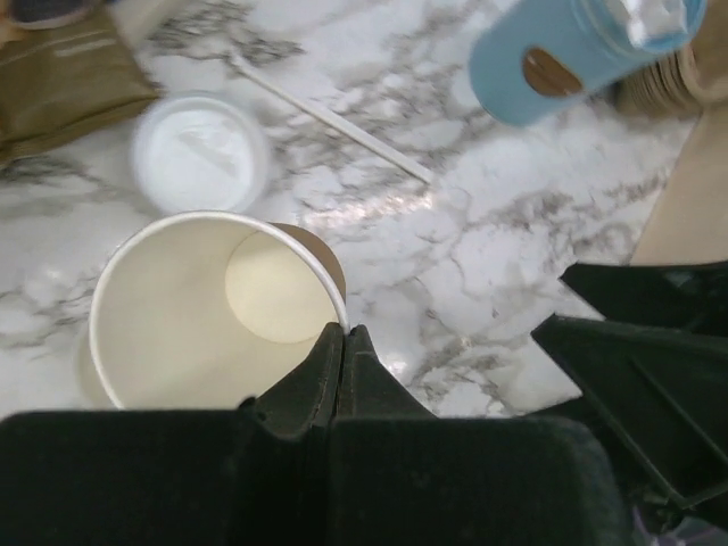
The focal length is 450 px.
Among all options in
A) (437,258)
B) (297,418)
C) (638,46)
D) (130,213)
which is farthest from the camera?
(437,258)

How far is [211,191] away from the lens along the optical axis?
326 millimetres

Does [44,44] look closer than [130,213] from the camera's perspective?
Yes

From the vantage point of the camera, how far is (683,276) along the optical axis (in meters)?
0.24

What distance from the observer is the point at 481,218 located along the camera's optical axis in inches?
17.31

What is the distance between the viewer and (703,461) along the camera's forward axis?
0.543 feet

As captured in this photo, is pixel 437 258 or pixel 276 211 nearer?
pixel 276 211

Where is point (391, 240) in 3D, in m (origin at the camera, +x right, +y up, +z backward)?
(0.023, 0.035, -0.412)

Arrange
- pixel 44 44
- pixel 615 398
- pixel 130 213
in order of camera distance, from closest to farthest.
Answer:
pixel 615 398 < pixel 44 44 < pixel 130 213

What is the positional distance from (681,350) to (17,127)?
38.1 centimetres

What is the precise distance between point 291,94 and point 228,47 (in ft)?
0.21

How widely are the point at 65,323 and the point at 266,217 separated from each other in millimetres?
174

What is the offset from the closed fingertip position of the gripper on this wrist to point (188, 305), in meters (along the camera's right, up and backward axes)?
(-0.066, 0.008, -0.030)

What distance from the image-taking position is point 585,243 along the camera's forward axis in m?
0.47

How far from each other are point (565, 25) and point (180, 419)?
380mm

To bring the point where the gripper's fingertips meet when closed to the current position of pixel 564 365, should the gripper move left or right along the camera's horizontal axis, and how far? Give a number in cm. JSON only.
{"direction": "right", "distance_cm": 8.9}

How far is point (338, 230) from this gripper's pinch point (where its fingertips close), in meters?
0.26

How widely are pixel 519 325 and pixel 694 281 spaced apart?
0.22 meters

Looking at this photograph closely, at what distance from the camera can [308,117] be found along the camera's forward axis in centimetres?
39.1

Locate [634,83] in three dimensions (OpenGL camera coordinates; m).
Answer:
(0.263, 0.192, -0.434)

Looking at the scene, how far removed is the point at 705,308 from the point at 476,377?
22.8 cm

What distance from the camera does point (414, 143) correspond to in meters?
0.42

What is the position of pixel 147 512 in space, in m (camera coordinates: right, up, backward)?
(-0.015, -0.016, -0.029)

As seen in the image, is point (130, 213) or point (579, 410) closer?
point (130, 213)

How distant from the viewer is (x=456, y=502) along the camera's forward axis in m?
0.03

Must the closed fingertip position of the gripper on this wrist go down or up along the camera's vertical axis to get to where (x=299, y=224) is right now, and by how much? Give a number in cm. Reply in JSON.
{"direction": "up", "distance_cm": 6.6}

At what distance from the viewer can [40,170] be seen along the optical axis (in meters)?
0.33
